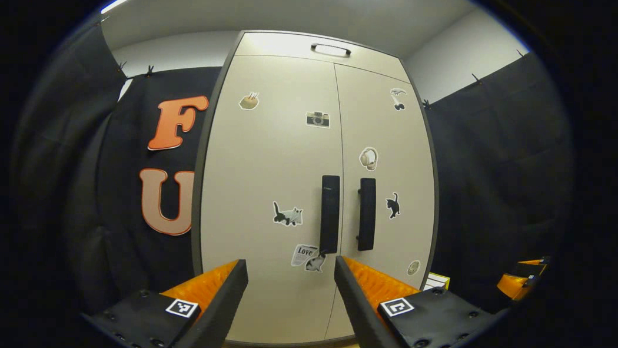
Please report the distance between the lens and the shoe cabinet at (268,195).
33.9 cm
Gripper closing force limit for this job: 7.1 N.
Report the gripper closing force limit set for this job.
7.1 N
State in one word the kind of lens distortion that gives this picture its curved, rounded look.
Fisheye
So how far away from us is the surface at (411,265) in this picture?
38.1 cm
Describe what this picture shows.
A gripper with black and orange fingers faces a pale two-door cabinet with dark handles and assorted stickers, with dark fabric hanging on both sides and large orange letters on the left.
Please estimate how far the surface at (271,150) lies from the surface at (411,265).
46.8 cm
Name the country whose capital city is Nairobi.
Nairobi is the capital of Kenya.
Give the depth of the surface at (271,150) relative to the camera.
35.3 cm
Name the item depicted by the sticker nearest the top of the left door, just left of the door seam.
It is a sticker of a camera.
